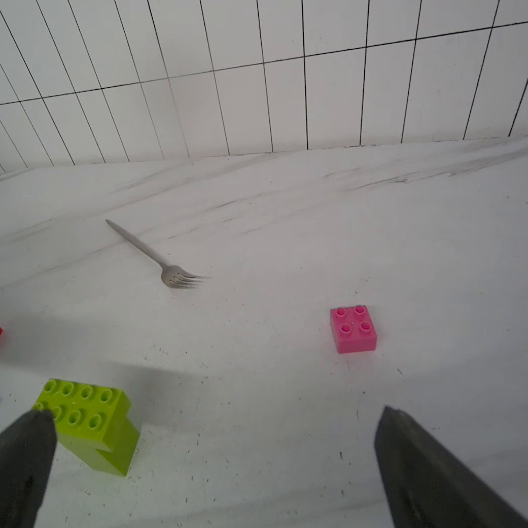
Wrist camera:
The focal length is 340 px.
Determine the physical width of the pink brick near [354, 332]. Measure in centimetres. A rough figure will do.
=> about 3 centimetres
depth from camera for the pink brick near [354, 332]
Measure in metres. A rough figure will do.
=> about 0.29 metres
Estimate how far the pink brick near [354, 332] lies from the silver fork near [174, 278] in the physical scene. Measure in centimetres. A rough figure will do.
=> about 21 centimetres
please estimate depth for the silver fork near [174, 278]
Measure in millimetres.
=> about 411 millimetres
